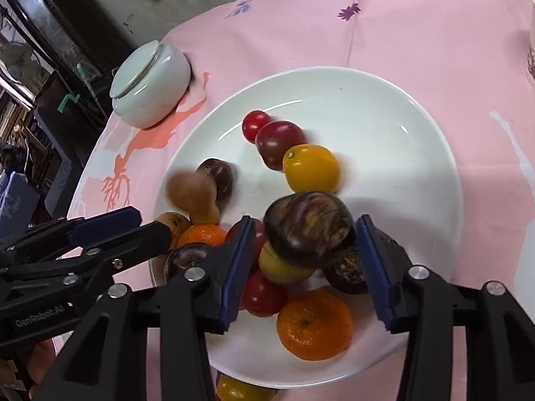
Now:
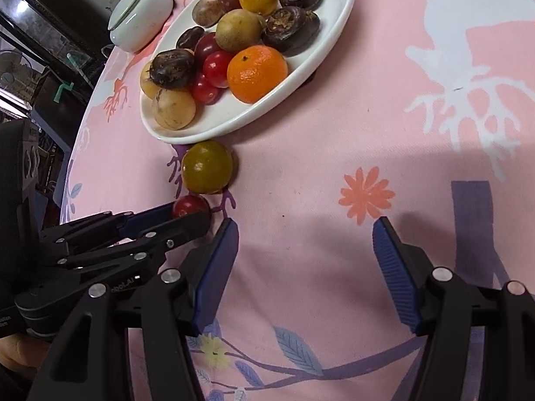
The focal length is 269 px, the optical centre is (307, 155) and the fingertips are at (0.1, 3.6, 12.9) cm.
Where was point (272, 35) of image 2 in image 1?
[340, 273]
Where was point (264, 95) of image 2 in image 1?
[320, 360]
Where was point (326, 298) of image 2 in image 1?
out of view
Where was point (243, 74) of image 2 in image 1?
[299, 340]
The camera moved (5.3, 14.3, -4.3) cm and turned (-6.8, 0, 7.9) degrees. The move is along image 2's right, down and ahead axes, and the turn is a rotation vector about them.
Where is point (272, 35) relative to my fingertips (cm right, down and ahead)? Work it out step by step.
Same point in image 1: (340, 273)
Lens distortion: too large to triangulate
Depth ≈ 19.4 cm
Right of the camera ≈ -2.7 cm
Down from the camera ≈ -9.4 cm
Offset = (right, down, depth) - fingertips = (-2.7, -9.4, 19.4) - (0.1, 3.6, 12.9) = (-2.8, -13.0, 6.5) cm
Would the fingertips close on that exact spot? no
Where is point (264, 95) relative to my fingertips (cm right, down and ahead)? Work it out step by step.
Same point in image 1: (320, 360)
Lens distortion: too large to triangulate
Depth ≈ 18.1 cm
Right of the camera = (x - centre x) × depth / focal length = (264 - 307) × 18.1 / 269 = -2.9 cm
Down from the camera = (y - centre y) × depth / focal length = (95 - 155) × 18.1 / 269 = -4.0 cm
Offset = (right, down, depth) - fingertips = (-2.9, -4.0, 18.1) - (0.1, 3.6, 12.9) = (-3.0, -7.6, 5.2) cm
Would the fingertips close on that exact spot? no
